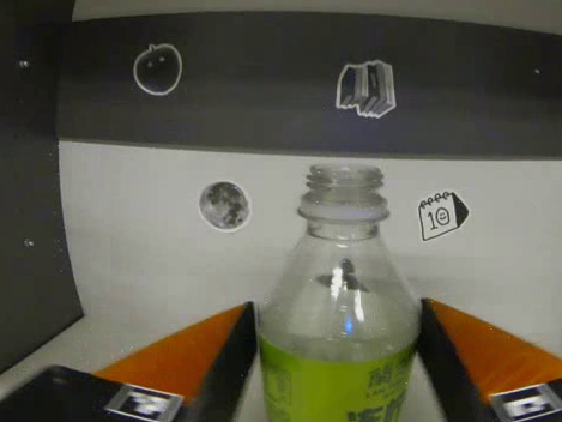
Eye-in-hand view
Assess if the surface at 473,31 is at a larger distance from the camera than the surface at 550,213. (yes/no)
No
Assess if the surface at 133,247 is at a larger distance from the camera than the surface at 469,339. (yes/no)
Yes
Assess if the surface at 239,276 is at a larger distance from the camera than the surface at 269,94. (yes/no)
Yes
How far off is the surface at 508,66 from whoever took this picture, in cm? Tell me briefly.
Maybe 24.7 centimeters.
